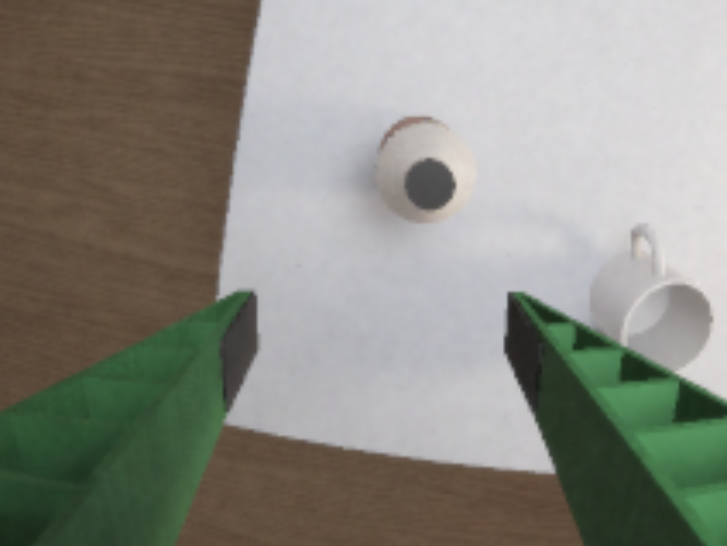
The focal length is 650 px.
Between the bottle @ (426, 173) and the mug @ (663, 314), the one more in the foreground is the bottle.
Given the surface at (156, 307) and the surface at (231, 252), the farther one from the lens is the surface at (156, 307).
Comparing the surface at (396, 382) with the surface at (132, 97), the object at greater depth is the surface at (132, 97).
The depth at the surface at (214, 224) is 142 cm.
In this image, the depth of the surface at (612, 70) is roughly 50 cm.
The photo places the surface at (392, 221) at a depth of 55 cm.
